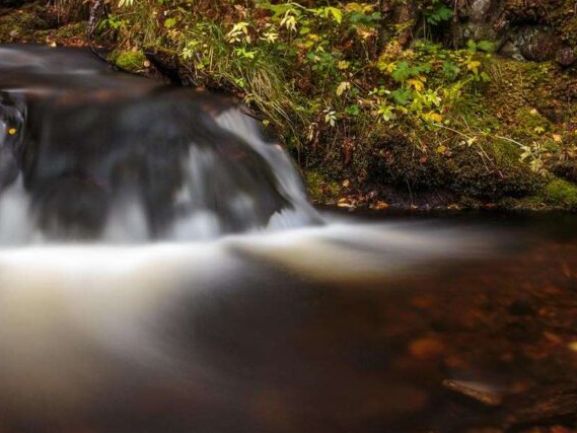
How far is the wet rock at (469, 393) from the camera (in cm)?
330.9
